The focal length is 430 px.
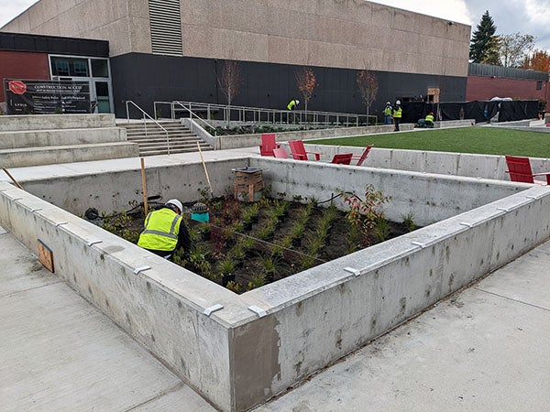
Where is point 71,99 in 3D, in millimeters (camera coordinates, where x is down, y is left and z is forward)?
(-4302, 8216, 17328)

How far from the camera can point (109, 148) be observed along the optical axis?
50.6 feet

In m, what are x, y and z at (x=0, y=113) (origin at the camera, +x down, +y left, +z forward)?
(-3.63, 10.82, 16.95)

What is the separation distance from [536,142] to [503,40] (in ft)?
244

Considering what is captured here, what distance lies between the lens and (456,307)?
181 inches

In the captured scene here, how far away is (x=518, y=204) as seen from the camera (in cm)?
587

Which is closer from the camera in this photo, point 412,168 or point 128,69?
point 412,168

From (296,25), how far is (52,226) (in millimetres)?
27477

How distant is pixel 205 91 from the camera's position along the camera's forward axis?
25.7m

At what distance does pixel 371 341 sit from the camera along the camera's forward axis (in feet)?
12.9

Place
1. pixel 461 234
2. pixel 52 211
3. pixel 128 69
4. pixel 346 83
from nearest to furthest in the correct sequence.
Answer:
pixel 461 234
pixel 52 211
pixel 128 69
pixel 346 83

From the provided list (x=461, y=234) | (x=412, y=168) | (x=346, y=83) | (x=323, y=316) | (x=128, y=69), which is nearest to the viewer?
(x=323, y=316)

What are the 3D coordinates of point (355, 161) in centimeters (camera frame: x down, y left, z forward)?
(-152, -274, 1470)

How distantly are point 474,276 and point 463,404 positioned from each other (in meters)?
2.47

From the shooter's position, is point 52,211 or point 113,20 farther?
point 113,20

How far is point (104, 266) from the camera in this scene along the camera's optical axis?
4.29 meters

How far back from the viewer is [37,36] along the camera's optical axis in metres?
22.7

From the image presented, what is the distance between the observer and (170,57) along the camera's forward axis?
24078mm

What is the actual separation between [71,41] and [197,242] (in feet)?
69.0

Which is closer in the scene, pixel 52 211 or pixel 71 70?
pixel 52 211

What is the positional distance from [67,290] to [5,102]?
14.4m

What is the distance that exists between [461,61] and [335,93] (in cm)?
1939

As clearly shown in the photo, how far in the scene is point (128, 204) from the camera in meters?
9.75
